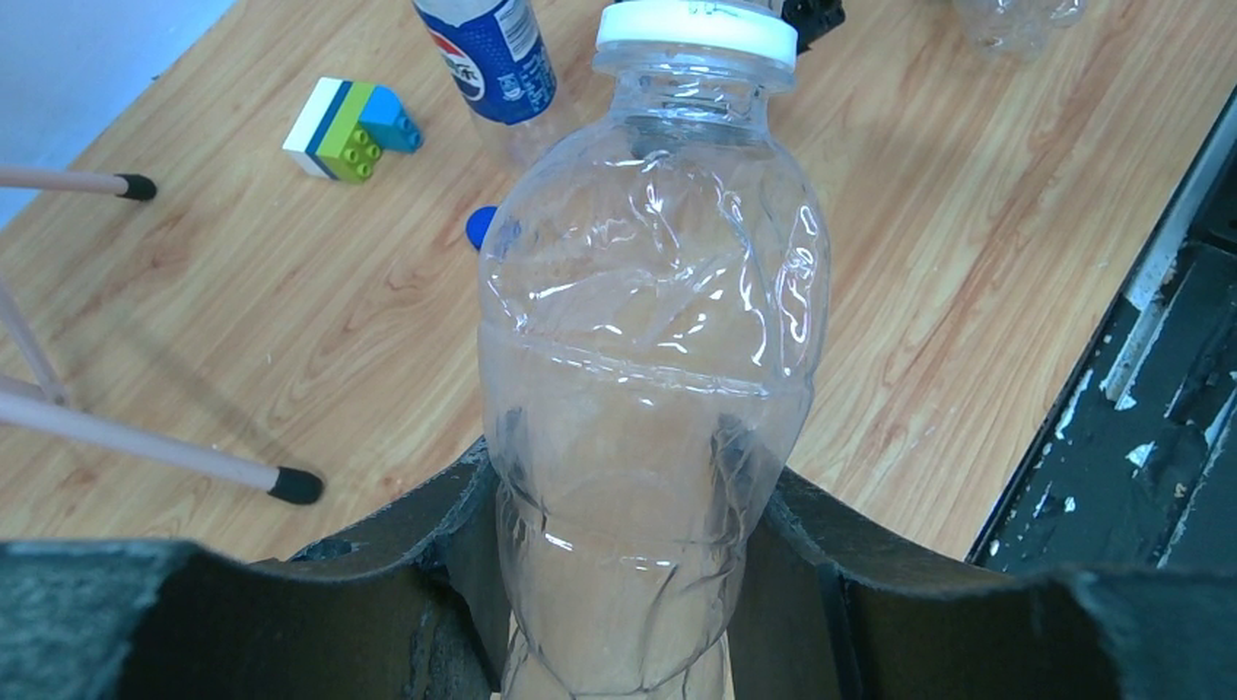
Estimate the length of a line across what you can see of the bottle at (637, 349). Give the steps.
Real span ≈ 5.2 cm
Edge pixels: (479, 349), (820, 349)
Span in pixels = 820 − 479 = 341 px
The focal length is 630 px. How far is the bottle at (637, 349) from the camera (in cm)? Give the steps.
Depth = focal length × real span ÷ span in pixels = 630 × 5.2 ÷ 341 = 9.6 cm
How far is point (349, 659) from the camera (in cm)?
5.3
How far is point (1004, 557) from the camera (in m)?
0.304
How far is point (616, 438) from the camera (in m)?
0.087
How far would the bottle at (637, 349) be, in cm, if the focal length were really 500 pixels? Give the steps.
Depth = focal length × real span ÷ span in pixels = 500 × 5.2 ÷ 341 = 7.6 cm
